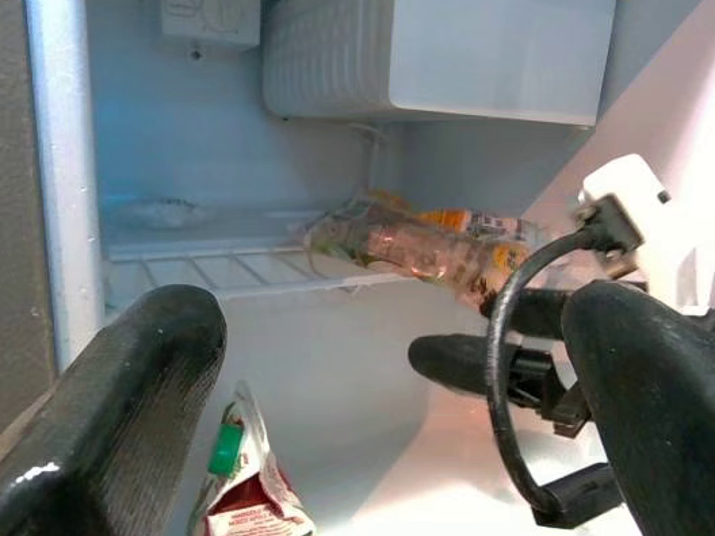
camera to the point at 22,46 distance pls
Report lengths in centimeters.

16.1

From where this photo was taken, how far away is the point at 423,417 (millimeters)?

481

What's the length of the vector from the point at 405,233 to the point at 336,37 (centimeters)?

14.6

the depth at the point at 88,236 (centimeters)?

18.5

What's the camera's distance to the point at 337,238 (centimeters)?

39.6

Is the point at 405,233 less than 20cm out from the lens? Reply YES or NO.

NO

